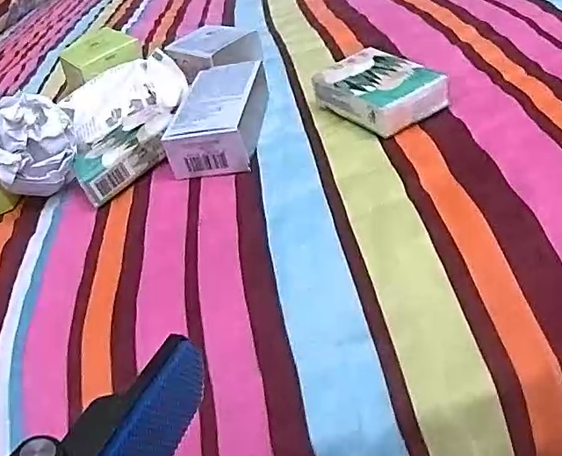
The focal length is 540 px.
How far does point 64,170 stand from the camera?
1.120 ft

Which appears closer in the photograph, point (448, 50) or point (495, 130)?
point (495, 130)

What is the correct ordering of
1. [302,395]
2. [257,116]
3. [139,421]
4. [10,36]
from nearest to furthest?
[139,421], [302,395], [257,116], [10,36]

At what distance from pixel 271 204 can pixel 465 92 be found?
5.55 inches

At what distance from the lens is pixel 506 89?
297 mm

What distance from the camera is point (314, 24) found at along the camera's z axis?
47.1 centimetres

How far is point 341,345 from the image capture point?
203 mm

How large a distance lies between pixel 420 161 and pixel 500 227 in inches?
2.52

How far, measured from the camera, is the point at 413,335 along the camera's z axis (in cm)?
19.7

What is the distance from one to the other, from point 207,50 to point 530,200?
0.271 metres

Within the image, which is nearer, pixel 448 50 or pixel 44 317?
pixel 44 317

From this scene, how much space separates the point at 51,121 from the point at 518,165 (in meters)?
0.289

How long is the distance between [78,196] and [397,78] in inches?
8.61

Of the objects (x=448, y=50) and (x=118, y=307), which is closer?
(x=118, y=307)

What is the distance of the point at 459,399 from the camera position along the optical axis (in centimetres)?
17.7

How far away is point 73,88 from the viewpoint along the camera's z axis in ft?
1.567

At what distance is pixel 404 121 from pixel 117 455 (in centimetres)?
24.9

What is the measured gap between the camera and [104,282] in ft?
0.873

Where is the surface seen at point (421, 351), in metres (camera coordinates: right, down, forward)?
(0.051, 0.046, 0.192)

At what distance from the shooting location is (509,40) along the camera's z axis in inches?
13.59

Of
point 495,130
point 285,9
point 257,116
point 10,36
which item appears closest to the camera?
point 495,130

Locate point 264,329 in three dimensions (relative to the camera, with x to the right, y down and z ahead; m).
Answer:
(-0.008, 0.041, 0.218)

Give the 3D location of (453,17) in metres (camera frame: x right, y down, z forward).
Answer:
(0.138, -0.175, 0.405)
